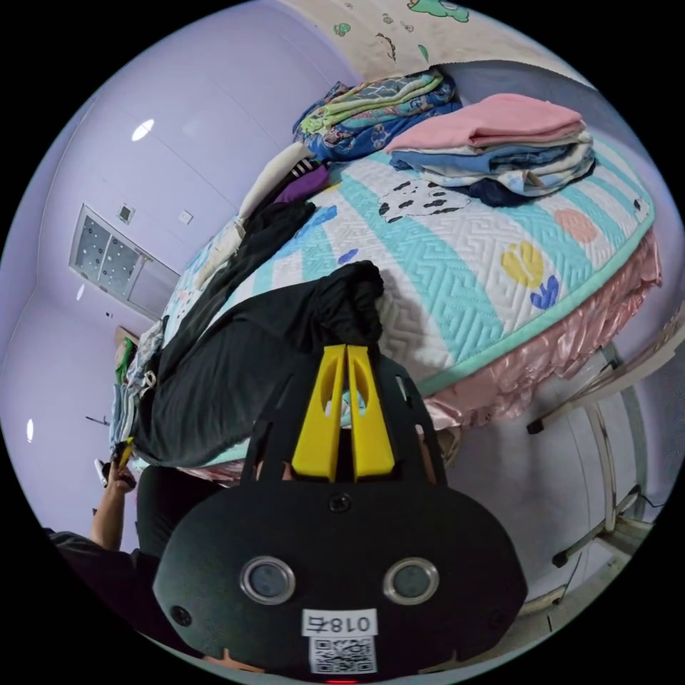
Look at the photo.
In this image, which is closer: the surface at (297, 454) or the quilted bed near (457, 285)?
the surface at (297, 454)
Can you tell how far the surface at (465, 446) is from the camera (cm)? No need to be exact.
around 55 centimeters
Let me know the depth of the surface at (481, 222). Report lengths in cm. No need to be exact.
around 18 centimeters
